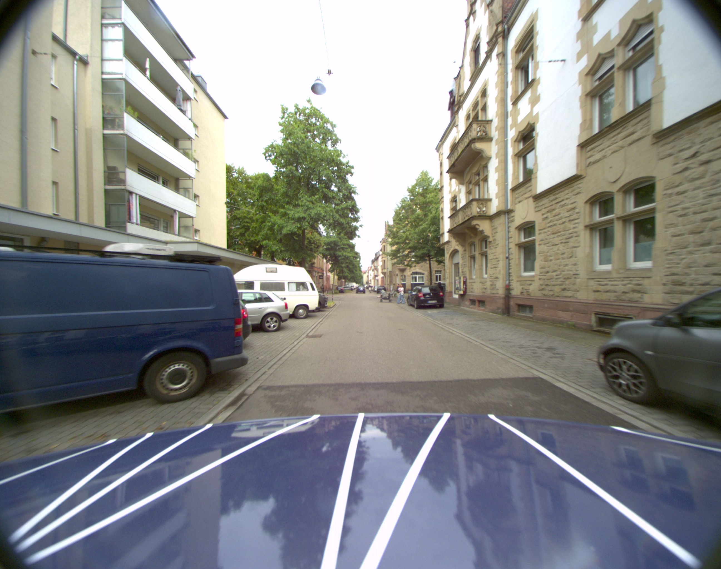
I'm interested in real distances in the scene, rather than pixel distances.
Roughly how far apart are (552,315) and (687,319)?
6.65m

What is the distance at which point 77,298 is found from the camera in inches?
112

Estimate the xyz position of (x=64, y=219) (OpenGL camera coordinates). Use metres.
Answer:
(-13.23, 3.04, -11.25)

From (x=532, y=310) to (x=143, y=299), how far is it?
11299mm

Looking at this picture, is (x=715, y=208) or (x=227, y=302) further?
(x=715, y=208)

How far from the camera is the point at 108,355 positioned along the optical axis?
9.52ft

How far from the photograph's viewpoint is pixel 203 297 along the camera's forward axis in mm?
3609

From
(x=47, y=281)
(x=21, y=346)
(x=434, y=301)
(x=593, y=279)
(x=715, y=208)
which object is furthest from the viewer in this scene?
(x=434, y=301)

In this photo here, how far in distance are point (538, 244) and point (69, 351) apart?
11.6 metres

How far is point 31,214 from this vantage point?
7.52 metres

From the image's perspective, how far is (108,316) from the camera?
2973mm

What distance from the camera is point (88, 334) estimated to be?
2.83 m

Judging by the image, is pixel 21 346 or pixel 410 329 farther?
pixel 410 329

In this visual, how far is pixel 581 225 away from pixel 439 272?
38.7m

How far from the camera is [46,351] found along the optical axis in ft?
8.62

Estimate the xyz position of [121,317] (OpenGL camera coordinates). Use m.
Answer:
(-2.88, -0.37, -3.04)

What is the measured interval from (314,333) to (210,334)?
572cm

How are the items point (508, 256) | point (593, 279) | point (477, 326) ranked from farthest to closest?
1. point (508, 256)
2. point (477, 326)
3. point (593, 279)

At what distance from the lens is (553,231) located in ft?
27.3

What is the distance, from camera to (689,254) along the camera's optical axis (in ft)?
16.1

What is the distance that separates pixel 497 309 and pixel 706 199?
7.21 m

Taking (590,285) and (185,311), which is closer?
(185,311)

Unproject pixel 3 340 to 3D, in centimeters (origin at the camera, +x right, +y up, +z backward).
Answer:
(-352, -52, -248)
